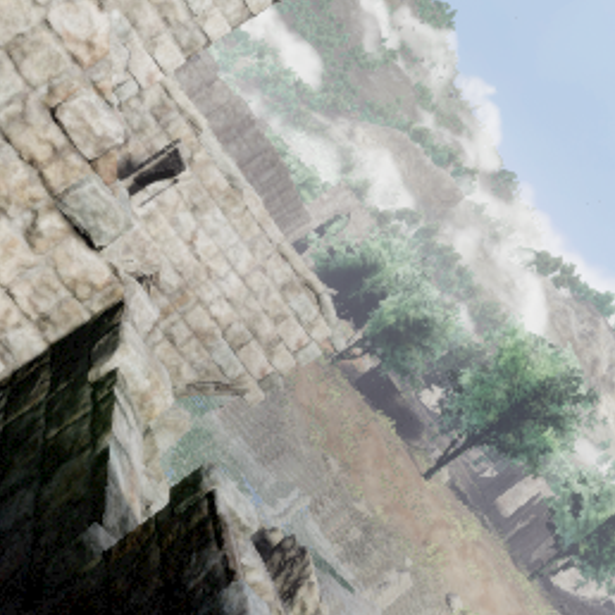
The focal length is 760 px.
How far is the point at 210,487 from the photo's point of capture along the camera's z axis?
4501 millimetres

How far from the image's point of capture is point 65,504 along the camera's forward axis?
5887mm

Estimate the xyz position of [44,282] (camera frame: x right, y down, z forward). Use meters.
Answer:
(-2.66, -0.31, 7.90)

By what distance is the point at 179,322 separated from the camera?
14112 mm

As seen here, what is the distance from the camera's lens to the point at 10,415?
7487 millimetres

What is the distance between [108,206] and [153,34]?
4907 millimetres

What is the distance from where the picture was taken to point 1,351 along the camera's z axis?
810cm

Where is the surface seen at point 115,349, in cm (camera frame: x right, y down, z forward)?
(-174, 32, 719)

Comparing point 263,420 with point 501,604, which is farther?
point 501,604

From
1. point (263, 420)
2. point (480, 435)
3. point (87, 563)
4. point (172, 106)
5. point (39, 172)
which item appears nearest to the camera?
point (87, 563)

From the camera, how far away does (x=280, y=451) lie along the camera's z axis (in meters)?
39.5

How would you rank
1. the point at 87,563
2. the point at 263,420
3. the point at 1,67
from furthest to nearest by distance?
the point at 263,420, the point at 1,67, the point at 87,563

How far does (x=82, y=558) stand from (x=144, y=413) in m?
2.30

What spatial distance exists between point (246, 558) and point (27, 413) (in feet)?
11.3

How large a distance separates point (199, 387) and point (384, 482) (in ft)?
113

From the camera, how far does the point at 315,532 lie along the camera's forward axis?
37.5 meters

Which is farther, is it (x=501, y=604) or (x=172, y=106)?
(x=501, y=604)

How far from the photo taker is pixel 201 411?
3443 cm

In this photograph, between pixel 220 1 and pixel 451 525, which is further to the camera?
pixel 451 525

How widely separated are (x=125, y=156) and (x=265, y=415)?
1124 inches

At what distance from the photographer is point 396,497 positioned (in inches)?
1852

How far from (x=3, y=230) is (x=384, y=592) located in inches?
1452

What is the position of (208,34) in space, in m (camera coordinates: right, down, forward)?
(-1.56, -4.29, 11.44)
